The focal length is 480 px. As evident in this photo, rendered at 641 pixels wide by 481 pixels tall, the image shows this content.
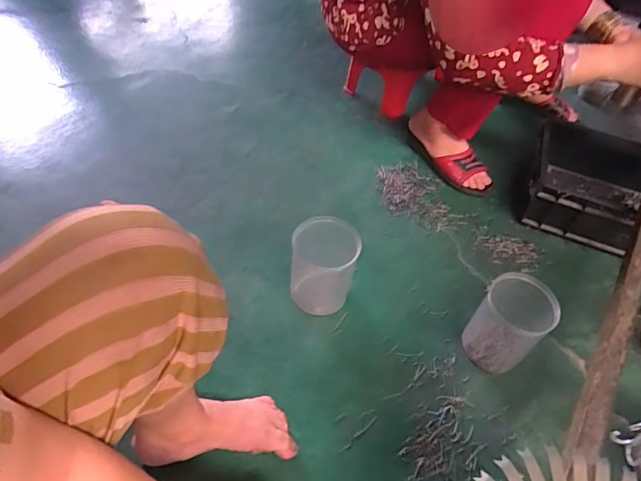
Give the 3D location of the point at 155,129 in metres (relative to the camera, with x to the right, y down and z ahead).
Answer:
(-0.363, -0.245, 1.079)

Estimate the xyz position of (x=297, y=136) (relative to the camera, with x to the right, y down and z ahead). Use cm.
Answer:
(-5.4, -24.6, 114.9)

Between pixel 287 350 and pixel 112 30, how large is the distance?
3.502ft

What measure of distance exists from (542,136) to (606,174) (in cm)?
19.0

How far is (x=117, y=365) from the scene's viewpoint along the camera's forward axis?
0.34m

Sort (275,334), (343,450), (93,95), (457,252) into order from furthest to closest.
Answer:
1. (93,95)
2. (457,252)
3. (275,334)
4. (343,450)

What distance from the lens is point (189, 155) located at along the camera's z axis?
3.410ft

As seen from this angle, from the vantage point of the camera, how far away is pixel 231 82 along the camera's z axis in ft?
3.93

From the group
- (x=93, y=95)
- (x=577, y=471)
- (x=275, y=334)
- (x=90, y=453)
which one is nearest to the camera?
(x=90, y=453)

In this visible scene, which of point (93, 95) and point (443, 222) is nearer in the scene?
point (443, 222)

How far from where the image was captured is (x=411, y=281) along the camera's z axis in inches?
33.86

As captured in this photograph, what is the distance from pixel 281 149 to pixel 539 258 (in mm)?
605

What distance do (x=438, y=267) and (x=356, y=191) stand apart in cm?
23.7

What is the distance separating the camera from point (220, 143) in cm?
108.8

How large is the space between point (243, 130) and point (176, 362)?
827mm

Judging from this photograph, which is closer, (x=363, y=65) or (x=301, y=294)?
(x=301, y=294)

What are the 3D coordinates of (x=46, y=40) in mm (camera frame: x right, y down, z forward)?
(-726, -530, 1312)

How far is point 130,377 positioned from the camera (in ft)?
1.12

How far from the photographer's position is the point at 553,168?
3.444 ft

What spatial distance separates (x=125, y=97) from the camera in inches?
45.69

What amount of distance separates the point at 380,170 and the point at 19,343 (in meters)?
0.81

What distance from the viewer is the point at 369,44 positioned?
0.96 m

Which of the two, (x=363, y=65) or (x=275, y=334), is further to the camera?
(x=363, y=65)
